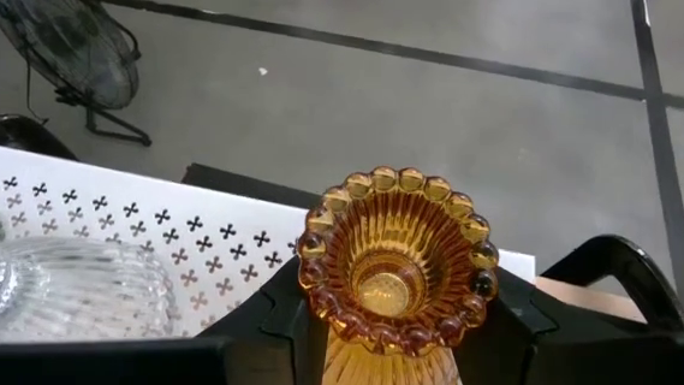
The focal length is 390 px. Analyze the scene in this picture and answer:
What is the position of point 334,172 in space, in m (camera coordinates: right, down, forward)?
(-0.025, -0.072, 1.410)

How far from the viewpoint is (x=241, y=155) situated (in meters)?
1.461

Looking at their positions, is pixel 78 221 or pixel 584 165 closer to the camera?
pixel 78 221

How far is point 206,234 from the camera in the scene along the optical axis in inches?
6.91

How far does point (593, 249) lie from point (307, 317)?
1.089 ft

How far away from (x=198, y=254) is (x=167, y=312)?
27mm

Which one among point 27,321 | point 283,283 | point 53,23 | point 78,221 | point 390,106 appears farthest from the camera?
point 390,106

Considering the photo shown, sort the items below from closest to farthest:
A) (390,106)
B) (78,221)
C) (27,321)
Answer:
(27,321)
(78,221)
(390,106)

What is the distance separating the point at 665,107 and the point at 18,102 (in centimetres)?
259.3

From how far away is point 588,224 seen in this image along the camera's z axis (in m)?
1.263

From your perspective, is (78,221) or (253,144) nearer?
(78,221)

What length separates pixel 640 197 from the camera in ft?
4.289

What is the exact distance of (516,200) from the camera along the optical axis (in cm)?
132.2

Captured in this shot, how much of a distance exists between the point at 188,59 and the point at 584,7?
6.193 feet

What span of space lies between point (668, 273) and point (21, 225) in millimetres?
1543

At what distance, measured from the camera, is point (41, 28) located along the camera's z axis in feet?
3.799

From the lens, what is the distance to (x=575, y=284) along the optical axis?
1.122 ft

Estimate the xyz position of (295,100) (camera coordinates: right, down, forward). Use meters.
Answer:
(-0.189, -0.374, 1.586)

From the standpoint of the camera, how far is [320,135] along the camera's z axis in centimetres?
149.6

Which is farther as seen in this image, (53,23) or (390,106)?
(390,106)

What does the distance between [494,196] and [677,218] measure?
0.606m

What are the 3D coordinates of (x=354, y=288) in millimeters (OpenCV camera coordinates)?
(3, 22, 89)

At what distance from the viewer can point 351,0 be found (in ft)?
6.235
